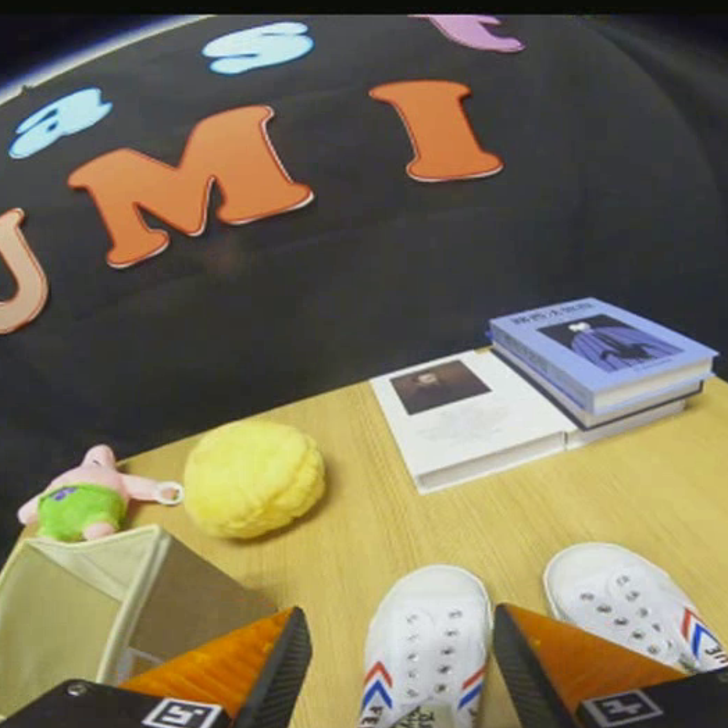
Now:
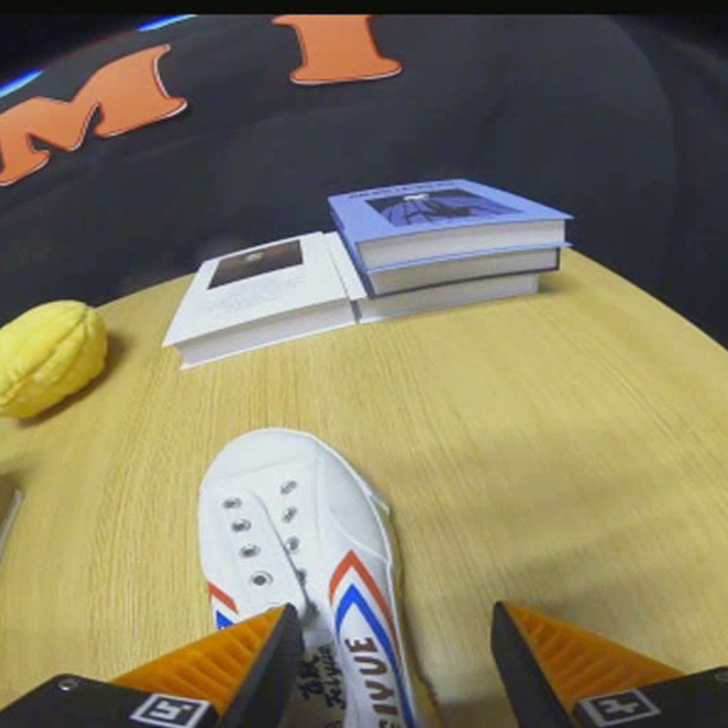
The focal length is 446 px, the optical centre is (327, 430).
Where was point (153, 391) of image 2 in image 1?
[401, 513]
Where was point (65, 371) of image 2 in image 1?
[306, 497]
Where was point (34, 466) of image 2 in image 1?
[284, 582]
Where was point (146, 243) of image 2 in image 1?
[301, 365]
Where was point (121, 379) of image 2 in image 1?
[352, 502]
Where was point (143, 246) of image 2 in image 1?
[298, 368]
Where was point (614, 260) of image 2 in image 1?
hidden
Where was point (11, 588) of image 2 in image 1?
[319, 687]
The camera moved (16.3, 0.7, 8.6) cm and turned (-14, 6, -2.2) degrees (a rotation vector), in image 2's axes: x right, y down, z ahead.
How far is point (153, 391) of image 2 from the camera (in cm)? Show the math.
Same point in image 1: (401, 513)
Lens distortion: too large to triangulate
Estimated depth: about 32.9 cm
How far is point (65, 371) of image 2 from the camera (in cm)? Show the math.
Same point in image 1: (306, 497)
Lens distortion: too large to triangulate
Estimated depth: about 32.8 cm
